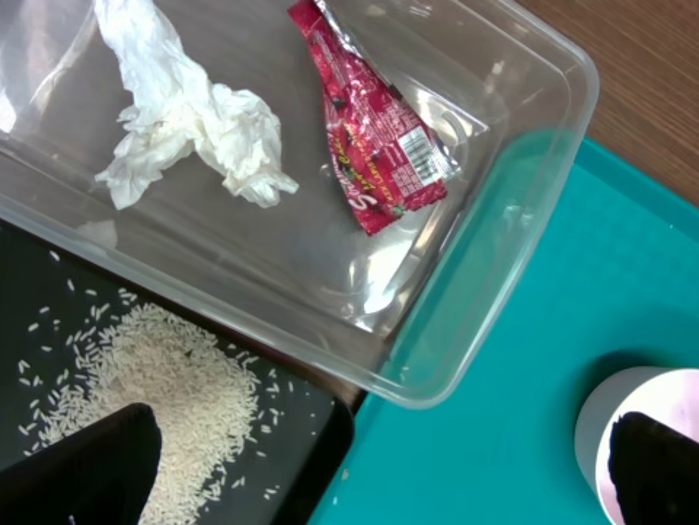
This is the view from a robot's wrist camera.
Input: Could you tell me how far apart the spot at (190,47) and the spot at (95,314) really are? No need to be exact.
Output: 7 in
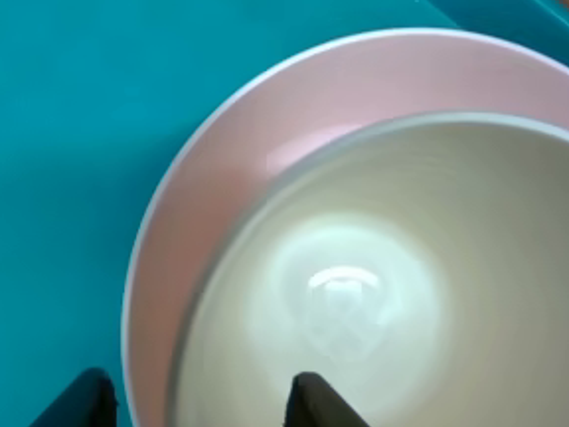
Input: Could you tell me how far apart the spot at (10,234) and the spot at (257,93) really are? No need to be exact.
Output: 3 in
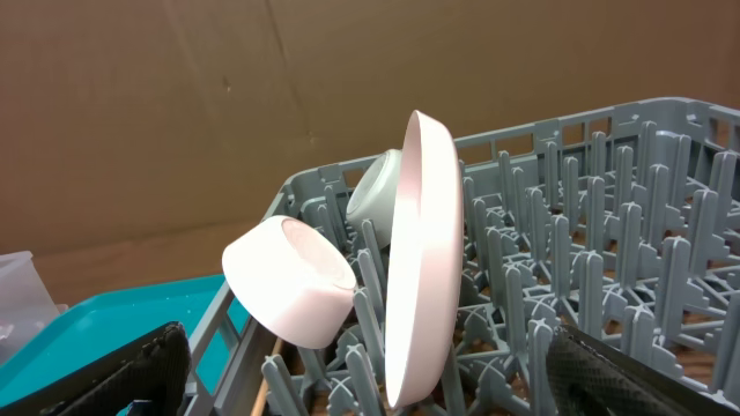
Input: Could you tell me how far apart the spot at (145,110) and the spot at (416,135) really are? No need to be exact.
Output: 21 in
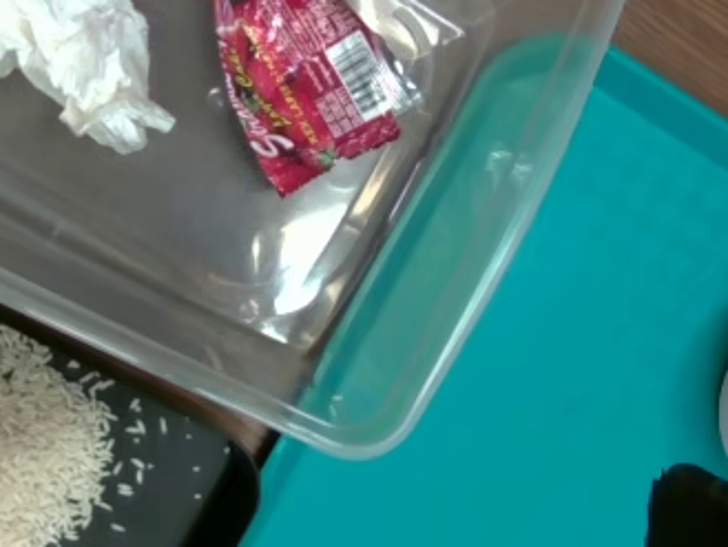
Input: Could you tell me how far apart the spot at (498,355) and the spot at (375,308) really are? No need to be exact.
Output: 3 in
